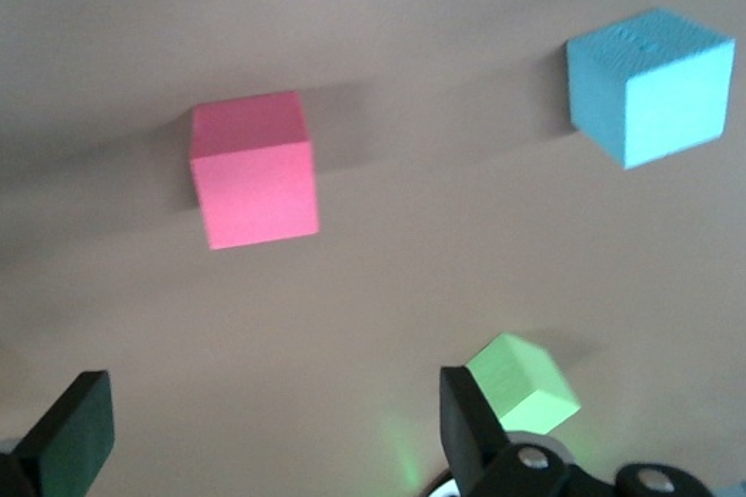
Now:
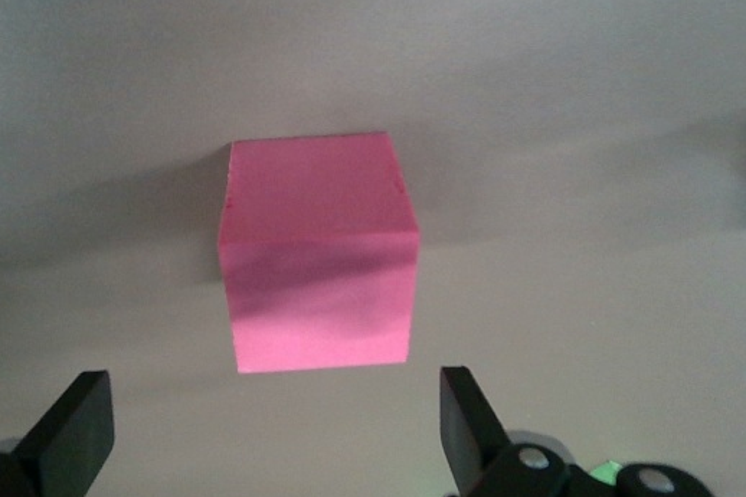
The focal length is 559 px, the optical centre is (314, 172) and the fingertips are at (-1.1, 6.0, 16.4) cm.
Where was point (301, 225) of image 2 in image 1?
[241, 145]
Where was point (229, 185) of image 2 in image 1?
[194, 129]
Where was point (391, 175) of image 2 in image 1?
[297, 114]
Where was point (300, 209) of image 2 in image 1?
[240, 137]
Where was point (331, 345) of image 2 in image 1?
[269, 221]
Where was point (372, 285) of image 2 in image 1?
[289, 179]
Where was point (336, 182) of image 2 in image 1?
[262, 121]
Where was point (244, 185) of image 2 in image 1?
[204, 127]
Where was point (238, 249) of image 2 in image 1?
[202, 162]
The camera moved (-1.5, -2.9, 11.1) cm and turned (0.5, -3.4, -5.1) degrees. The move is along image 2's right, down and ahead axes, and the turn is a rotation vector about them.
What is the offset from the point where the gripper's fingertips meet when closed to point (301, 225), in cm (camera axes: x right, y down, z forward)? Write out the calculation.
Match in image 1: (241, 145)
Lens distortion: small
Corrected for the turn = (241, 145) rotated by (-0.5, 3.4, 5.1) degrees = (277, 145)
Disparity in y = 145 - 225 = -80 px
Pixels from centre = 145 - 172 = -27 px
Depth = (focal length * move down - pixels from centre * move ahead) / disparity = (559 * (-2.9) - (-27) * 11.1) / (-80) = (-1621.1 - (-299.7)) / (-80) = -1321.4 / (-80) = 16.5 cm
Right of the camera = (x - centre x) * depth / focal length = (301 - 314) * 16.5 / 559 = -0.4 cm
Down from the camera = (y - centre y) * depth / focal length = (225 - 172) * 16.5 / 559 = 1.6 cm
From the fingertips = (right, down, depth) - fingertips = (-0.4, 1.6, 16.5) - (-1.1, 6.0, 16.4) = (0.7, -4.4, 0.1) cm
Would the fingertips close on that exact spot? no
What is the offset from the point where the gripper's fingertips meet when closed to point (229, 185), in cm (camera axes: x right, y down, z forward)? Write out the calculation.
Match in image 1: (194, 129)
Lens distortion: small
Corrected for the turn = (194, 129) rotated by (-0.5, 3.4, 5.1) degrees = (232, 125)
Disparity in y = 125 - 185 = -60 px
Pixels from centre = 125 - 172 = -47 px
Depth = (focal length * move down - pixels from centre * move ahead) / disparity = (559 * (-2.9) - (-47) * 11.1) / (-60) = (-1621.1 - (-521.7)) / (-60) = -1099.4 / (-60) = 18.3 cm
Right of the camera = (x - centre x) * depth / focal length = (229 - 314) * 18.3 / 559 = -2.8 cm
Down from the camera = (y - centre y) * depth / focal length = (185 - 172) * 18.3 / 559 = 0.4 cm
From the fingertips = (right, down, depth) - fingertips = (-2.8, 0.4, 18.3) - (-1.1, 6.0, 16.4) = (-1.7, -5.6, 1.9) cm
Would the fingertips close on that exact spot? no
